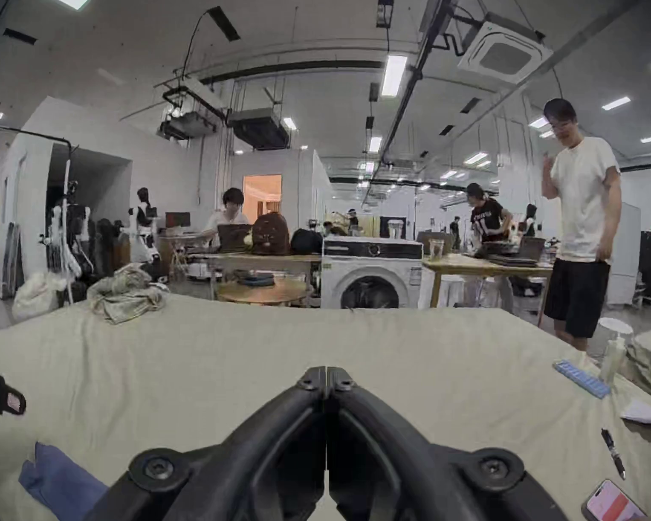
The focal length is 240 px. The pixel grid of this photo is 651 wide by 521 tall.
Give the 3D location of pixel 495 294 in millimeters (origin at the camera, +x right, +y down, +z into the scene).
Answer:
(1709, 340, 2035)

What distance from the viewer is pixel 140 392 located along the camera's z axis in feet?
1.143

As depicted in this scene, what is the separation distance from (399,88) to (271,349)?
4538 mm

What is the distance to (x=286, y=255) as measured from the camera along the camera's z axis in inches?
58.73

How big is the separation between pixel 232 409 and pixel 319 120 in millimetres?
8536

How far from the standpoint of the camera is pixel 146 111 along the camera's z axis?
433.2 cm

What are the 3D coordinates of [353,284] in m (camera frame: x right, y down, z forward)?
(0.165, 0.139, 1.408)

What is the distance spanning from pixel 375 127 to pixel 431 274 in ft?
25.036

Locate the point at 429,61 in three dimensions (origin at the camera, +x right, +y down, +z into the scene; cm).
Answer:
(246.6, -471.2, 411.3)

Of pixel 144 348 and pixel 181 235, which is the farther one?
pixel 181 235

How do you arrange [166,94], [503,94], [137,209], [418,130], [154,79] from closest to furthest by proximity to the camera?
1. [137,209]
2. [166,94]
3. [154,79]
4. [503,94]
5. [418,130]

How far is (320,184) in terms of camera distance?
7.123m

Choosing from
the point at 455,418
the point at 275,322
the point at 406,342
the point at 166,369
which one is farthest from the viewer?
the point at 275,322

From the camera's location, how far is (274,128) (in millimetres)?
4948

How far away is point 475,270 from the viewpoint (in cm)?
124.3

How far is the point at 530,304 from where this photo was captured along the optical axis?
9.794 ft

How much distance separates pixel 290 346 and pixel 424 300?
3.583ft

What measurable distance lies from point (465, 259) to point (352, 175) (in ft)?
23.739

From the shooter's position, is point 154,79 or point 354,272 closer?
point 354,272

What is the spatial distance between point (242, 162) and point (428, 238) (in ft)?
20.376

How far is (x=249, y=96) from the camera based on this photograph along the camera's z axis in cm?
569.4

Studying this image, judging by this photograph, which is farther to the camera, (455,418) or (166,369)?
(166,369)

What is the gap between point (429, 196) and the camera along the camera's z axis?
757.6cm
